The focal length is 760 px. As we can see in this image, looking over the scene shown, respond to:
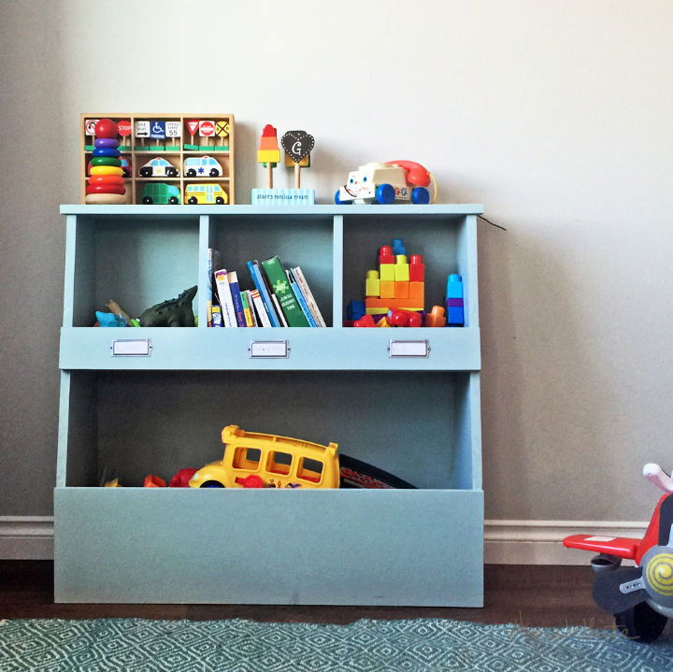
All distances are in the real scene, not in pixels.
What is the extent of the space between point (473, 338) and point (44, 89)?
1361mm

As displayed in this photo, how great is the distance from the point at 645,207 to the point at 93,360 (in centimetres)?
153

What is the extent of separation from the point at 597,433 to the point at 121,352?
131 cm

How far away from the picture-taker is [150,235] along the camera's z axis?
212cm

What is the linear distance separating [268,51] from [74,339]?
0.95m

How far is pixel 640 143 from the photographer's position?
6.93 feet

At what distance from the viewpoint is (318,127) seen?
6.93ft

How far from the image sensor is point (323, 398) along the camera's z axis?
212 centimetres

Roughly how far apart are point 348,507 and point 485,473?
499mm

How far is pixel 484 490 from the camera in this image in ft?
7.07

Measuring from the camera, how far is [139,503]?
1837 mm

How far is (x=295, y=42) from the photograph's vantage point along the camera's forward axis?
82.9 inches

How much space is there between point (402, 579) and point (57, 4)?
1.79 meters

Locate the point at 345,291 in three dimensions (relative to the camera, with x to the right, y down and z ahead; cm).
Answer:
(2, -12, 211)

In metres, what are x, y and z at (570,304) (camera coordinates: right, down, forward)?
(0.66, -0.09, 2.13)

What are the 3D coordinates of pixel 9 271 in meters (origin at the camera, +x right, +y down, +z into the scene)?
(-0.91, -0.18, 2.13)

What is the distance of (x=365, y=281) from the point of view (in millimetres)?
2098

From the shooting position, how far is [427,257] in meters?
2.10
